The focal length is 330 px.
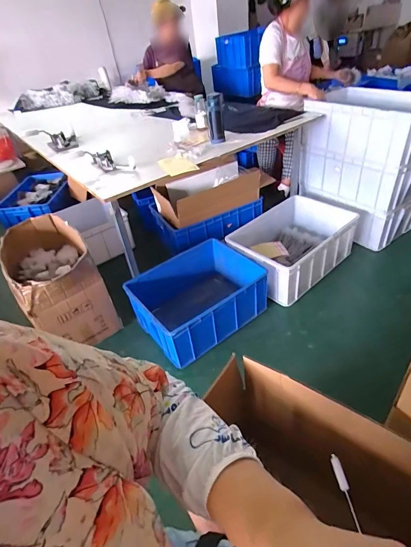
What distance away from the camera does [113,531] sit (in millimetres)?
185

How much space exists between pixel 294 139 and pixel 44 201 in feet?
5.695

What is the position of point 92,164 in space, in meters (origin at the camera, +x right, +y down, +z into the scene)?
(-0.495, -0.482, 1.442)

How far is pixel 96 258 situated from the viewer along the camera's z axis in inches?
79.81

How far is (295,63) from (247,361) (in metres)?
1.697

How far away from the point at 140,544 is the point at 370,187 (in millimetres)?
1775

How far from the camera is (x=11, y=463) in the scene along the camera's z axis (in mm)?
151

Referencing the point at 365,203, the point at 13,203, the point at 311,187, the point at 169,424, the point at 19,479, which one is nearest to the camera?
the point at 19,479

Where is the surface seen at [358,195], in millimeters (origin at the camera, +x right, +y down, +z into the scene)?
(804, -413, 1704)

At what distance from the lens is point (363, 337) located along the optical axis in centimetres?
140.6

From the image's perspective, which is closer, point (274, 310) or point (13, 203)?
point (274, 310)

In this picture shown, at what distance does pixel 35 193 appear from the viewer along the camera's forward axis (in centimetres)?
242.7

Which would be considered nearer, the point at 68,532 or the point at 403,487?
the point at 68,532

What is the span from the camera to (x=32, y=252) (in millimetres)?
1648

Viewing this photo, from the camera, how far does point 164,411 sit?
1.028ft

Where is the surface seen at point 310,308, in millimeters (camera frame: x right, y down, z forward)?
(498, 164, 1541)

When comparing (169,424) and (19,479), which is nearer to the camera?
(19,479)

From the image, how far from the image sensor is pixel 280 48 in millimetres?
1736

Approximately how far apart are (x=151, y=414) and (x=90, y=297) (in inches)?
45.30

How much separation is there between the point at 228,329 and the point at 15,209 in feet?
5.722

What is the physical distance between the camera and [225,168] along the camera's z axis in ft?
6.036

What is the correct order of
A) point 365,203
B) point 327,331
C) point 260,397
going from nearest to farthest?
point 260,397 < point 327,331 < point 365,203

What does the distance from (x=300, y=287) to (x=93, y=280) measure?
925mm
